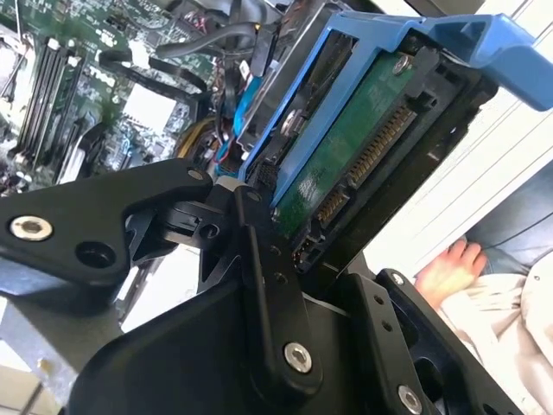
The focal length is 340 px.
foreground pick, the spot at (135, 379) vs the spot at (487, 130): spot at (135, 379)
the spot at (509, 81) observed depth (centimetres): 7.0
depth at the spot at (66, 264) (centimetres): 6.0
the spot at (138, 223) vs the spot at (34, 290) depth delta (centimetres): 3.3
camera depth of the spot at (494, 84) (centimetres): 7.4
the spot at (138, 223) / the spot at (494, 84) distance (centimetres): 9.3
